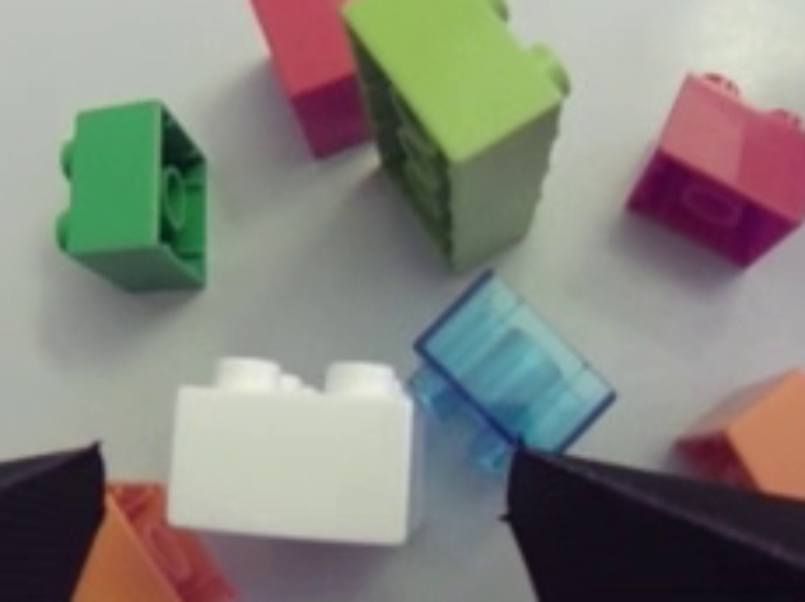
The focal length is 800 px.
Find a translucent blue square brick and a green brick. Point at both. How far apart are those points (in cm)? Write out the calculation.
Translucent blue square brick: at (502, 376), depth ≈ 12.8 cm
Green brick: at (131, 225), depth ≈ 14.7 cm
Difference in the image plane ≈ 7.0 cm
Depth difference = 14.7 - 12.8 = 1.9 cm
Total distance = sqrt(difference in the image plane^2 + depth difference^2) = sqrt(7.0^2 + 1.9^2) = 7.3 cm
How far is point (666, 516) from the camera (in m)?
0.071
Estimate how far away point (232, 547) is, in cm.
15.8
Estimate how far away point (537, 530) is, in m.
0.101
